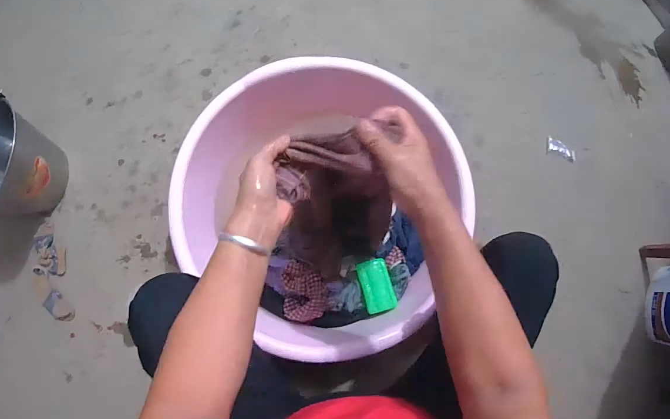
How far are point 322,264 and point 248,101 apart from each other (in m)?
0.345

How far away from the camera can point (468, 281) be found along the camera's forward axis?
0.333m

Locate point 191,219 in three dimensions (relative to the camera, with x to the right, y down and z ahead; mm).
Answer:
(-269, 16, 642)

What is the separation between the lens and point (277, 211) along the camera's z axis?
39.6cm

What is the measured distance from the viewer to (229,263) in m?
0.354

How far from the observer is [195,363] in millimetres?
296

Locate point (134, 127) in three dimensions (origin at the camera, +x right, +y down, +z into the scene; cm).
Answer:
(-52.7, -23.0, 84.2)

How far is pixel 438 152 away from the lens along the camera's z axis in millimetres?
655

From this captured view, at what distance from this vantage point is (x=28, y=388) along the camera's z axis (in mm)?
573

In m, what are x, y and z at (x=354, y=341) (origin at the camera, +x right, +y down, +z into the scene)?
(0.036, 0.226, 0.594)

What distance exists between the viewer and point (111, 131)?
0.832 m

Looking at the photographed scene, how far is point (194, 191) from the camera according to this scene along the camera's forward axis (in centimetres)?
64.4

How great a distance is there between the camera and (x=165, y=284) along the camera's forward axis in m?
0.387

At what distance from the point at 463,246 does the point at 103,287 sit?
0.864 metres
